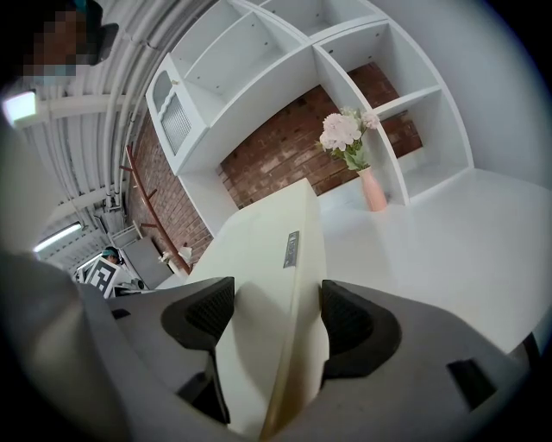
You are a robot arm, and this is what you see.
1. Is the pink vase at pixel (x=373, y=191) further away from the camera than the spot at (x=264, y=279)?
yes
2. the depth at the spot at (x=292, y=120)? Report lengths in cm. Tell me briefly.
The distance from the camera to the spot at (x=292, y=120) is 54.1 centimeters.
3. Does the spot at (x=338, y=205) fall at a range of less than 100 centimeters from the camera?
yes
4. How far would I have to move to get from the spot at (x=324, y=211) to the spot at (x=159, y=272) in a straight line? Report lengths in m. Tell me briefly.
The spot at (x=159, y=272) lies at a distance from the spot at (x=324, y=211) of about 2.569 meters.
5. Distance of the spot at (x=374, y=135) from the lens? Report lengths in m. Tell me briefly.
From the viewpoint of this photo, the spot at (x=374, y=135) is 0.262 meters away.
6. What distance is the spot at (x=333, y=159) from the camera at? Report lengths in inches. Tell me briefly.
From where the picture was taken, the spot at (x=333, y=159) is about 21.8 inches away.
